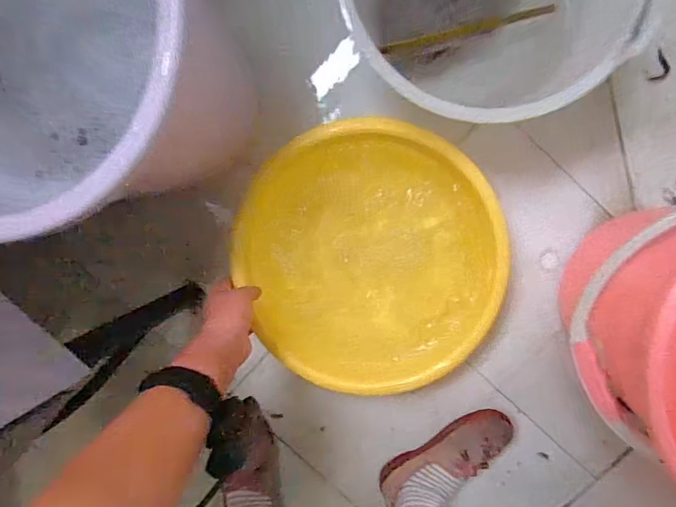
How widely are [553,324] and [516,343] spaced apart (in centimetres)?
6.5

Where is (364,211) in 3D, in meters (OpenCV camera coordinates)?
(0.037, -0.057, 0.574)

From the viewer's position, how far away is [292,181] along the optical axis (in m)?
0.547

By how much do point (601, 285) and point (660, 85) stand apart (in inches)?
13.43

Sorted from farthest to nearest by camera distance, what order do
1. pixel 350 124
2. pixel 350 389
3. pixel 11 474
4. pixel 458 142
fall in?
1. pixel 458 142
2. pixel 350 389
3. pixel 350 124
4. pixel 11 474

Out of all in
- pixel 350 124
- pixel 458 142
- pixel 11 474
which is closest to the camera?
pixel 11 474

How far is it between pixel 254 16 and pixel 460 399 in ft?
2.030

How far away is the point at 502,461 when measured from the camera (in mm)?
651

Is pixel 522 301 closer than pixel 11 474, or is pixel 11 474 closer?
pixel 11 474

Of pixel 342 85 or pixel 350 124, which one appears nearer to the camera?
pixel 350 124

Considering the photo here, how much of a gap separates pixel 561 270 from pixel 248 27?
0.561m

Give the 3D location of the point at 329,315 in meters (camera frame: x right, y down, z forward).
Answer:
(-0.012, 0.085, 0.589)

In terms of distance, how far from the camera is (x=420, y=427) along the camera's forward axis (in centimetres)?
66.3

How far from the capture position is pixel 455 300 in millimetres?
562

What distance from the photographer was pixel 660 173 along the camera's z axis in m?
0.574

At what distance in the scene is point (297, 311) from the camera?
1.902ft

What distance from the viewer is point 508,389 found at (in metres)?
0.670

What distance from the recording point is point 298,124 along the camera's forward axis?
0.646 m

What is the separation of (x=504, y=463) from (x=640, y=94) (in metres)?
0.576

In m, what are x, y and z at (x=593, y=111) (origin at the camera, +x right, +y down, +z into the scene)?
(0.350, -0.195, 0.561)

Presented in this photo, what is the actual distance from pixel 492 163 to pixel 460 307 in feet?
0.763

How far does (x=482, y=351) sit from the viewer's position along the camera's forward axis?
631mm

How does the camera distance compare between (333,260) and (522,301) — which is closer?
(333,260)
